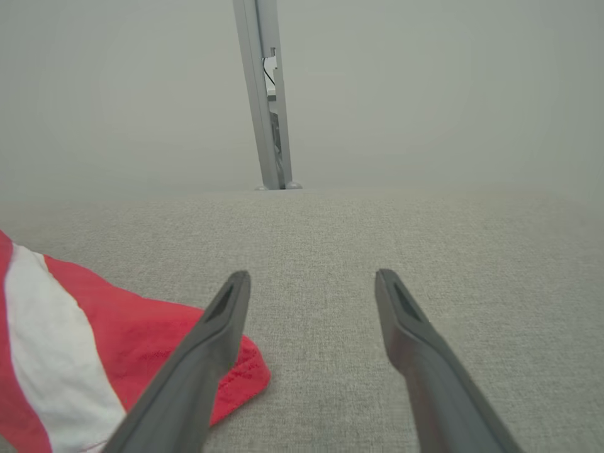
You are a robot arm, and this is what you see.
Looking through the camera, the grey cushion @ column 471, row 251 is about 26 cm away.
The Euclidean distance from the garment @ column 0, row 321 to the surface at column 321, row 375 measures 16 cm.
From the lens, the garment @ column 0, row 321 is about 14 cm away.
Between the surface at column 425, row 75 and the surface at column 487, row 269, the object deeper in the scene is the surface at column 425, row 75.
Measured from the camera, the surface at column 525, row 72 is 59 cm away.
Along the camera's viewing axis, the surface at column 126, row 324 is 15 cm out.
